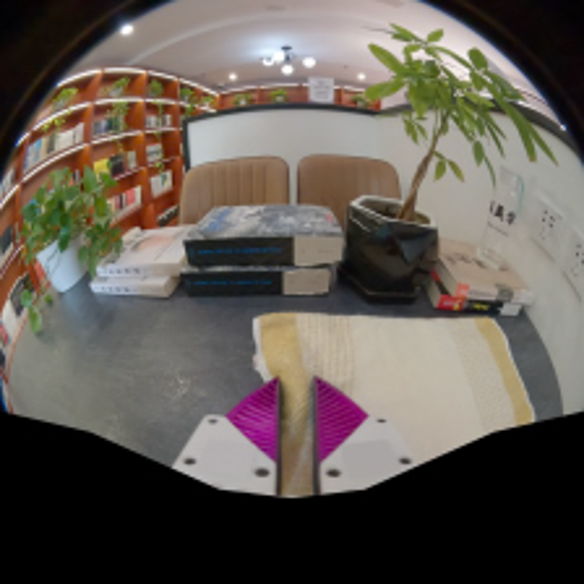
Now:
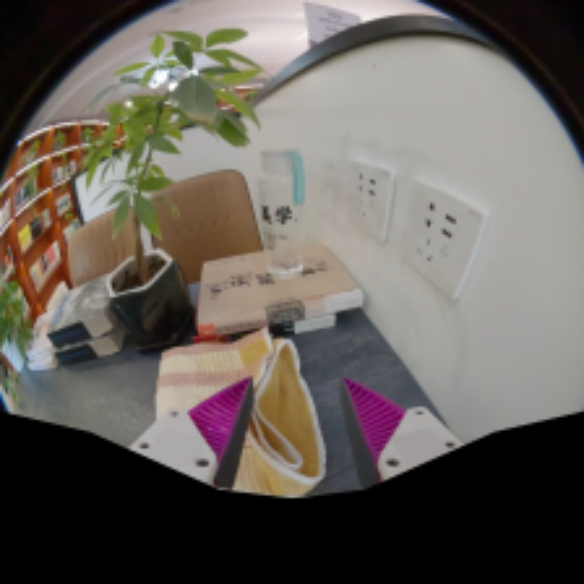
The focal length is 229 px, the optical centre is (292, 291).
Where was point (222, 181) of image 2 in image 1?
[379, 168]
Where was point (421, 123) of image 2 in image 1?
out of view
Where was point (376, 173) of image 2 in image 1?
[555, 214]
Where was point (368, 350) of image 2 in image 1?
[533, 338]
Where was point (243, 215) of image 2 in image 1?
hidden
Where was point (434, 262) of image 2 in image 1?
[577, 277]
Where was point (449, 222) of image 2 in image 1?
out of view
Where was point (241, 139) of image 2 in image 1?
[502, 152]
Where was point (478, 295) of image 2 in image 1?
out of view
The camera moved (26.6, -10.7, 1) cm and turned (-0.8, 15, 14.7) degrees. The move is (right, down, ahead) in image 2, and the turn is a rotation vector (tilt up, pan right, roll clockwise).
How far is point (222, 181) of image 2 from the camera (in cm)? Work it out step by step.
Same point in image 1: (379, 168)
Lens distortion: too large to triangulate
Estimated depth ≈ 75.8 cm
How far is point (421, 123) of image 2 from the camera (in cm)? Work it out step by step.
Same point in image 1: out of view, so can't triangulate
Estimated depth ≈ 14.0 cm
